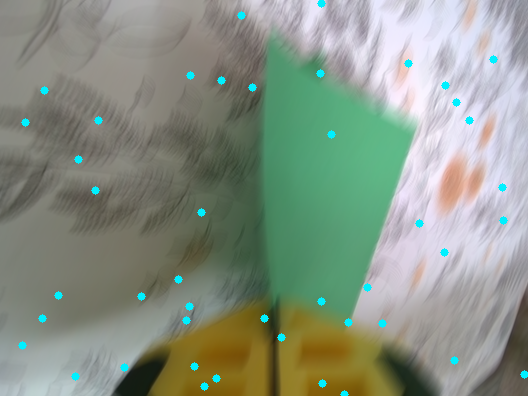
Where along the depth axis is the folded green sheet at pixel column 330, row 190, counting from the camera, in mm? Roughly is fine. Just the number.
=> 130
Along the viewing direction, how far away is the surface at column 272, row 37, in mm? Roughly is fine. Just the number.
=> 102
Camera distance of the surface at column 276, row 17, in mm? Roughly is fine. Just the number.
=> 107
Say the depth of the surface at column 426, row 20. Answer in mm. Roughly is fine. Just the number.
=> 159
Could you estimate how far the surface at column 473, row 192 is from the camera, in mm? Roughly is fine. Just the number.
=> 252
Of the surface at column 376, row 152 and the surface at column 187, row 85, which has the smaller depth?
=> surface at column 187, row 85
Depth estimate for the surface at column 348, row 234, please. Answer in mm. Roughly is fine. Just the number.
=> 145
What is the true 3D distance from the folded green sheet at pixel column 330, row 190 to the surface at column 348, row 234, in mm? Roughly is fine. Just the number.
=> 27
